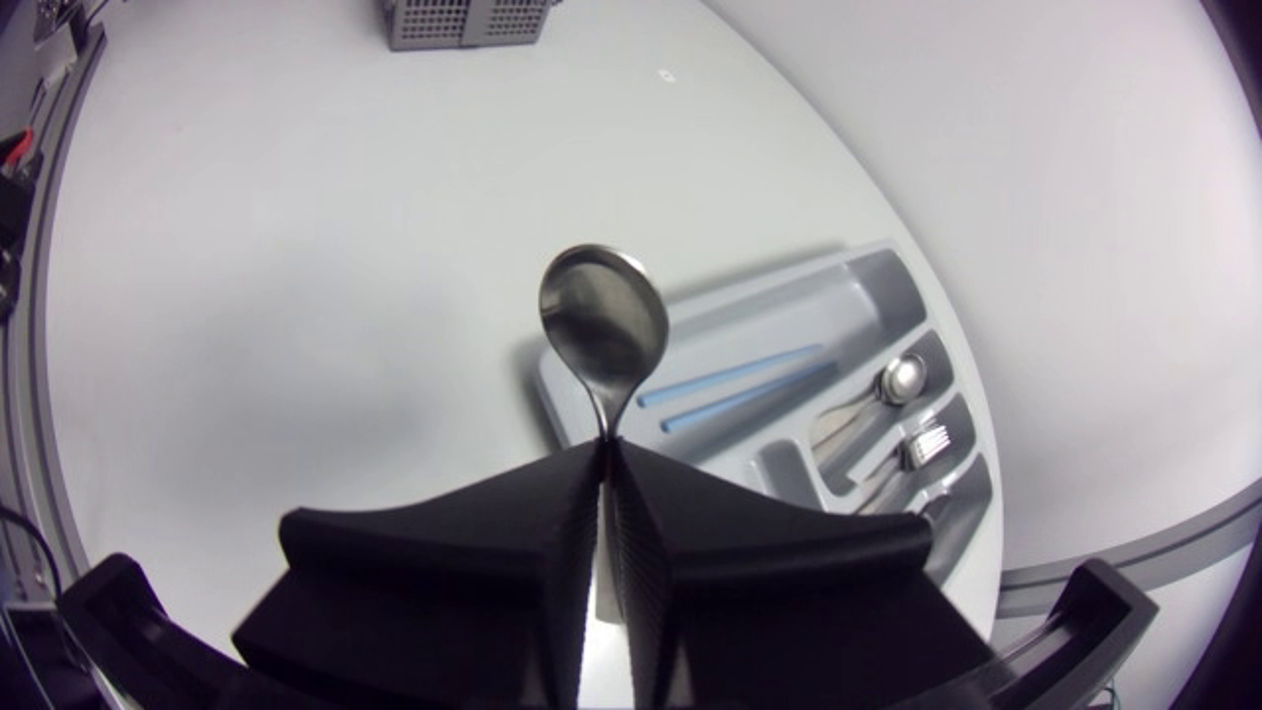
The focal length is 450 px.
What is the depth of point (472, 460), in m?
0.212
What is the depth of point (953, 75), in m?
0.380
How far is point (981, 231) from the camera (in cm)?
44.8
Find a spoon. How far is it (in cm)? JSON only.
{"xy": [600, 324], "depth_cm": 10.0}
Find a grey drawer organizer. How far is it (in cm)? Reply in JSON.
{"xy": [880, 296], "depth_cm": 38.2}
